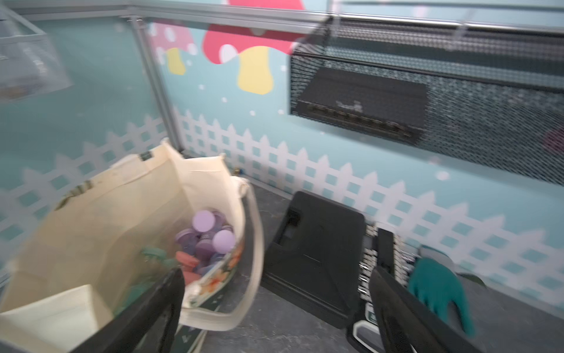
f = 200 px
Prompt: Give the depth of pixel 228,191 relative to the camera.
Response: approx. 30.0 centimeters

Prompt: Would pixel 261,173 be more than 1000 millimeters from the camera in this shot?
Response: no

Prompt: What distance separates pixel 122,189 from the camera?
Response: approx. 29.8 centimeters

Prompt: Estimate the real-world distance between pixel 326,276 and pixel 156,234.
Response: approx. 33.3 centimeters

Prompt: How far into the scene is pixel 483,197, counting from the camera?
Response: approx. 39.4 centimeters

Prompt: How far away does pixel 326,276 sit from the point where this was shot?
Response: approx. 38.1 centimeters

